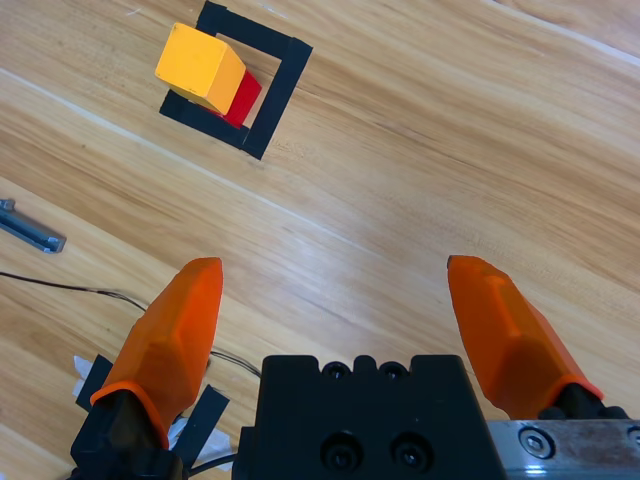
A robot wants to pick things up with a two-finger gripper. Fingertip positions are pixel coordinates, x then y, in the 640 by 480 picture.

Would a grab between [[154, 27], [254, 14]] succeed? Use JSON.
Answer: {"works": false, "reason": "slips"}

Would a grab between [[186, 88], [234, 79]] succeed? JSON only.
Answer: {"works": false, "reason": "too_narrow"}

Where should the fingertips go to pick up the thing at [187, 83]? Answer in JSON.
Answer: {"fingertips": [[190, 124], [233, 32]]}

